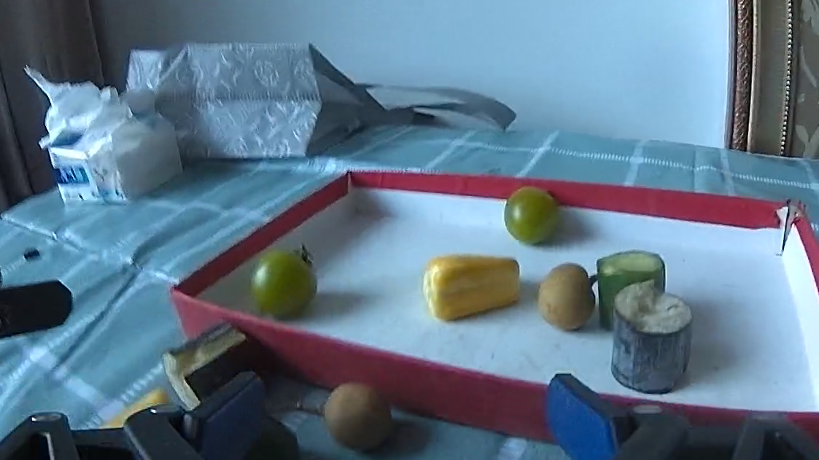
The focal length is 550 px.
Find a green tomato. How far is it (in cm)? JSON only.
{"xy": [284, 283], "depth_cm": 27.9}
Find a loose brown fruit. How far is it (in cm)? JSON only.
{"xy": [358, 416], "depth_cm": 19.4}
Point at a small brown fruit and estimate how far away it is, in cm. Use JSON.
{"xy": [566, 296], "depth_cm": 25.0}
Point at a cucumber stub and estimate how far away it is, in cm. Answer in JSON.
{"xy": [630, 274], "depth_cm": 22.8}
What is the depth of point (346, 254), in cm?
34.8
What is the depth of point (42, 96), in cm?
89.4
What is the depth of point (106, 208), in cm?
49.5
